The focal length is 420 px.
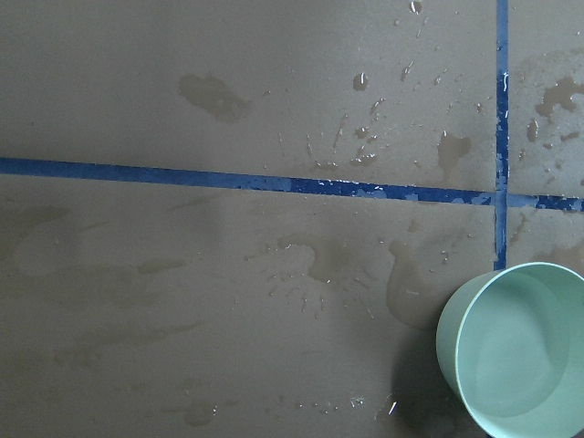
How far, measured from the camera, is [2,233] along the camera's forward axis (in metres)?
0.254

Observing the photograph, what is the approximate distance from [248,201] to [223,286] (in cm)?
5.9

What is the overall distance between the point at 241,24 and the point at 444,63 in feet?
0.496

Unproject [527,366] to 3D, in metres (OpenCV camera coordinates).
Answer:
(0.173, 0.106, 0.310)

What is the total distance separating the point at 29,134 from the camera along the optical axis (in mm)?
259

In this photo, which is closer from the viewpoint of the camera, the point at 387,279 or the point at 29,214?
the point at 29,214

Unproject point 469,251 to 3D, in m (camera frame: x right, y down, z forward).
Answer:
(0.131, 0.022, 0.315)

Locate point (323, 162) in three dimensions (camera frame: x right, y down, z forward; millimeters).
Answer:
(22, -41, 295)

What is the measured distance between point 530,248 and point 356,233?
0.462ft

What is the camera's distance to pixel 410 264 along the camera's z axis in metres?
0.305

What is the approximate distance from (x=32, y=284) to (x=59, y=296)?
1.7 cm

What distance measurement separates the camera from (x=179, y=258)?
274 mm

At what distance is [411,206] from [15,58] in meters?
0.275

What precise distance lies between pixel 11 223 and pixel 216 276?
0.127m

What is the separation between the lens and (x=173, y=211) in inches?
10.80

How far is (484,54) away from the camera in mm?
322

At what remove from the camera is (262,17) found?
0.947ft

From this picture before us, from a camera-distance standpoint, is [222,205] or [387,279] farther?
[387,279]

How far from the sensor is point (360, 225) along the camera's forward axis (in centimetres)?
29.9

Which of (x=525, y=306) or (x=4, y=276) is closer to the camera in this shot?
(x=4, y=276)

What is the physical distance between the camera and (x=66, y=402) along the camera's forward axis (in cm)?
25.9
